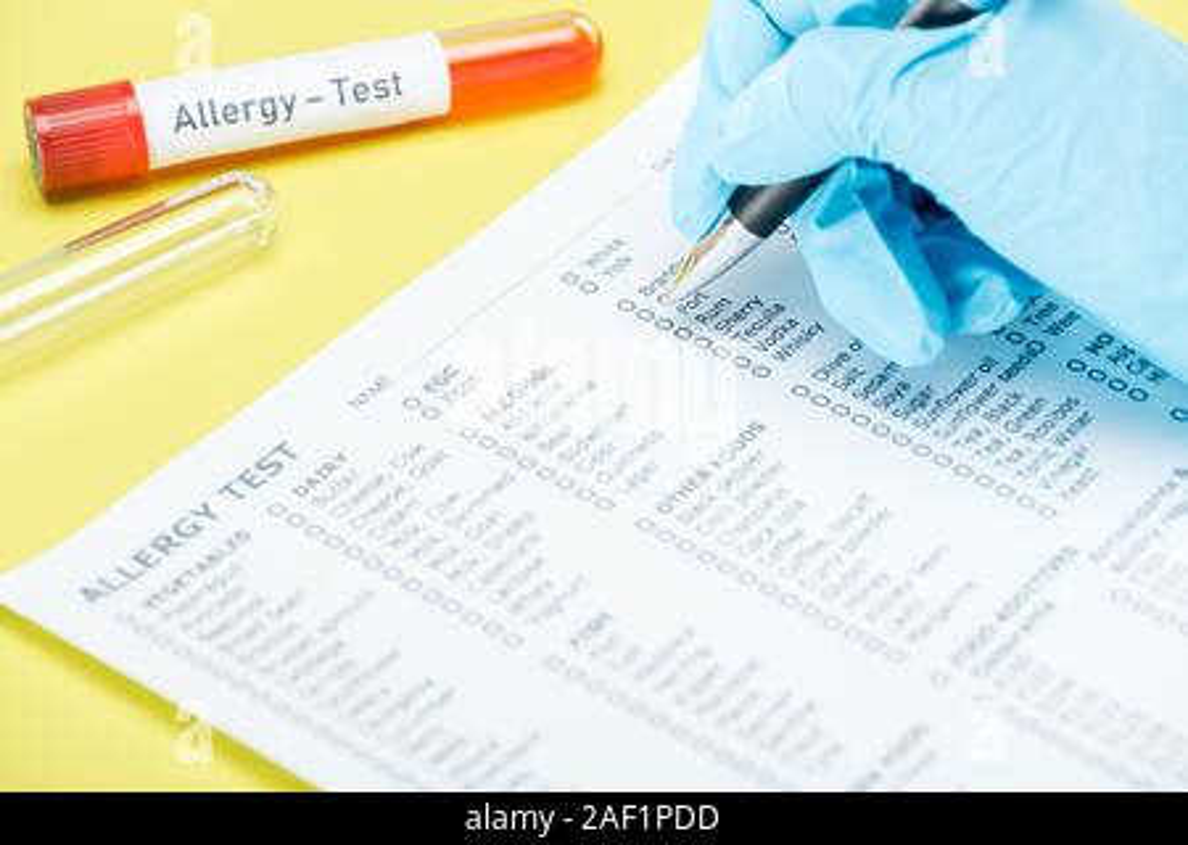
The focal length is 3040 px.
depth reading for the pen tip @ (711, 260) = 19.6 inches
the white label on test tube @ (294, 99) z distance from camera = 20.5 inches
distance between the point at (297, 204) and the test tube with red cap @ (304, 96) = 0.7 inches
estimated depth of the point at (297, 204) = 20.4 inches
